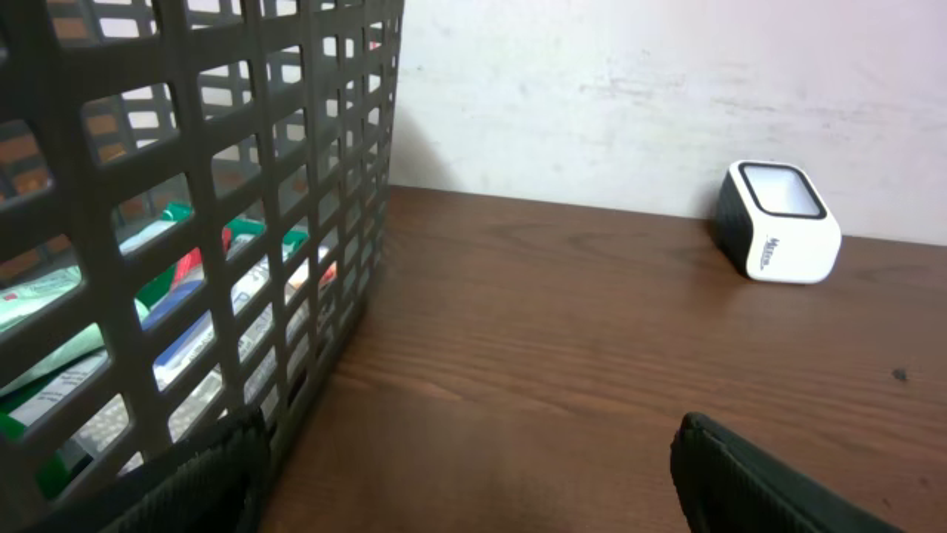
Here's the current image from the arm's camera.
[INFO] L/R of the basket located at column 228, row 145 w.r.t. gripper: left
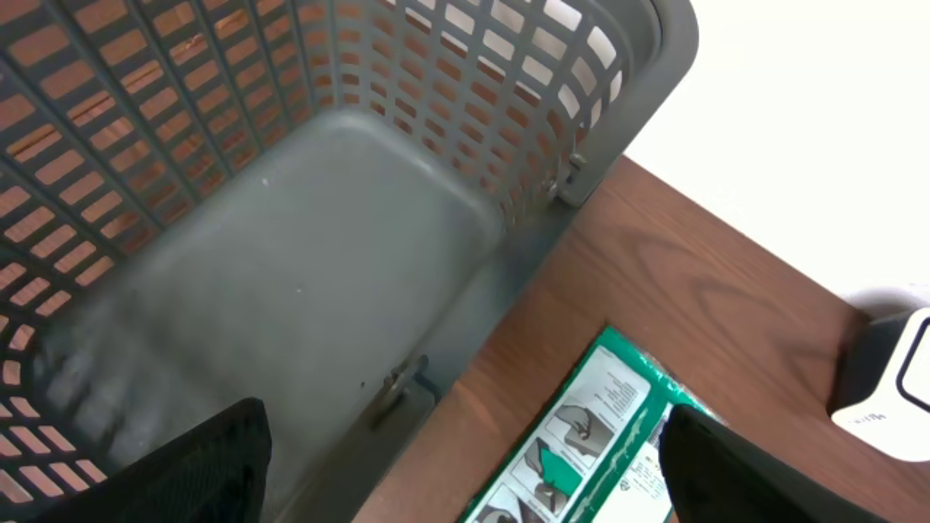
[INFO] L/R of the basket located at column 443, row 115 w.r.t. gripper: left
